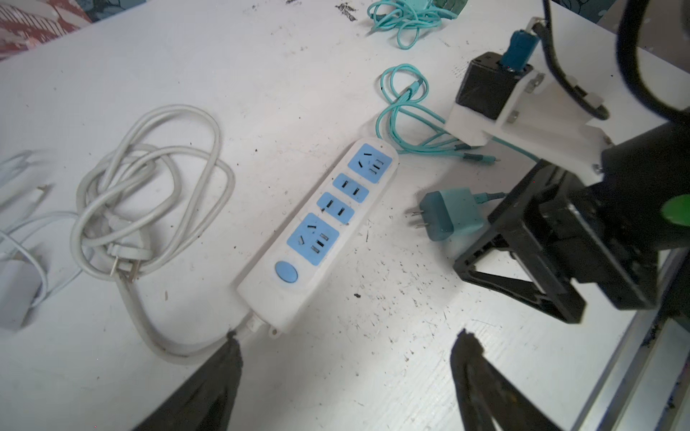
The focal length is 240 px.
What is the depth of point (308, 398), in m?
0.189
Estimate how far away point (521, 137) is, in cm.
14.8
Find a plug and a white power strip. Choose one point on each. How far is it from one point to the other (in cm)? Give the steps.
Plug: pixel (449, 208), depth ≈ 22.4 cm
White power strip: pixel (279, 286), depth ≈ 19.1 cm
Offset across the image ≈ 16.0 cm
Depth offset = 22.4 - 19.1 = 3.3 cm
Distance = sqrt(offset across the image^2 + depth offset^2) = sqrt(16.0^2 + 3.3^2) = 16.3 cm
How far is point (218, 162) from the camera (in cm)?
26.5
